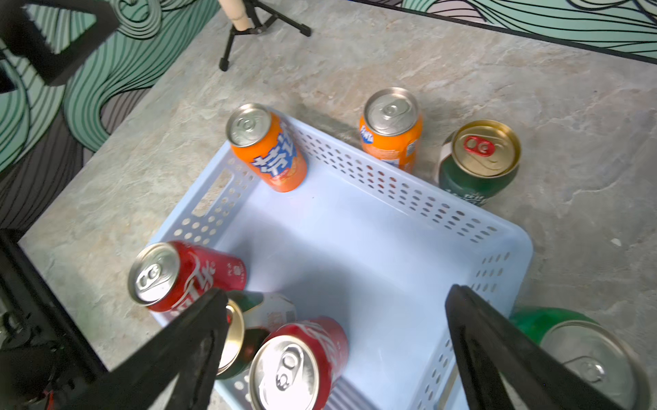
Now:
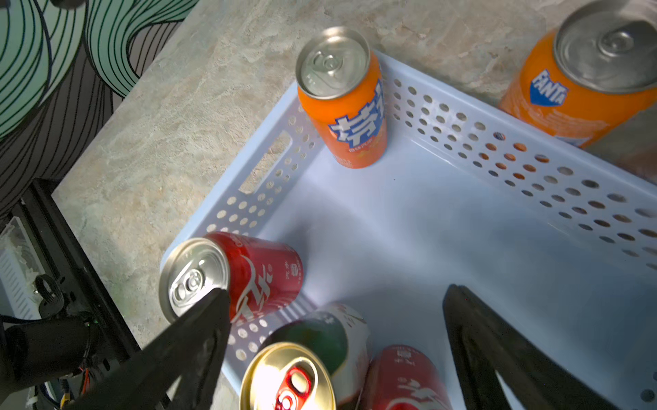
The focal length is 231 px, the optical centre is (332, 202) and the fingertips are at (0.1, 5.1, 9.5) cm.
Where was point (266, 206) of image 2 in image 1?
[216, 227]
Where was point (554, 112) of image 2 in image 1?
[372, 147]
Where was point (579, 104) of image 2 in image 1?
[380, 142]
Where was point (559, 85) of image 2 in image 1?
[369, 133]
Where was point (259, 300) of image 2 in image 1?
[203, 285]
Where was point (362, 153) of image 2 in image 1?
[284, 180]
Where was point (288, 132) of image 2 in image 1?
[229, 169]
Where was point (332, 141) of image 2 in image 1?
[260, 173]
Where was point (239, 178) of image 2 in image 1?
[191, 204]
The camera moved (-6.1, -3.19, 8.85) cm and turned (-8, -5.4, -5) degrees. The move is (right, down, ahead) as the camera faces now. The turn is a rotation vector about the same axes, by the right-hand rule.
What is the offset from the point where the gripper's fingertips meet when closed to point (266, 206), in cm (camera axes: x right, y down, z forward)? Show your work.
Same point in image 1: (216, 227)
Lens distortion: small
With the camera's turn undone = (216, 227) rotated by (8, 5.4, 5) degrees = (242, 185)
Parallax in x = 242 - 266 = -24 px
Pixels from centre = 242 - 332 = -90 px
Depth = (focal length × move right - pixels from centre × move ahead) / parallax = (231 × (-6.1) - (-90) × 8.85) / (-24) = (-1409.1 - (-796.5)) / (-24) = -612.6 / (-24) = 25.5 cm
Right of the camera = (x - centre x) × depth / focal length = (266 - 332) × 25.5 / 231 = -7.3 cm
Down from the camera = (y - centre y) × depth / focal length = (206 - 202) × 25.5 / 231 = 0.4 cm
Offset = (right, down, depth) - fingertips = (-7.3, 0.4, 25.5) - (0.1, 5.1, 9.5) = (-7.4, -4.7, 16.0) cm
Between the fingers? no
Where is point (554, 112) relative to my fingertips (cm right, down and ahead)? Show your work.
Same point in image 1: (372, 147)
Lens distortion: small
With the camera's turn undone = (372, 147) rotated by (8, 5.4, 5) degrees = (404, 115)
Parallax in x = 404 - 554 = -150 px
Pixels from centre = 404 - 332 = 72 px
Depth = (focal length × move right - pixels from centre × move ahead) / parallax = (231 × (-6.1) - 72 × 8.85) / (-150) = (-1409.1 - 637.2) / (-150) = -2046.3 / (-150) = 13.6 cm
Right of the camera ≈ 13.1 cm
Down from the camera ≈ -5.0 cm
Offset = (right, down, depth) - fingertips = (13.1, -5.0, 13.6) - (0.1, 5.1, 9.5) = (13.0, -10.1, 4.1) cm
Between the fingers? no
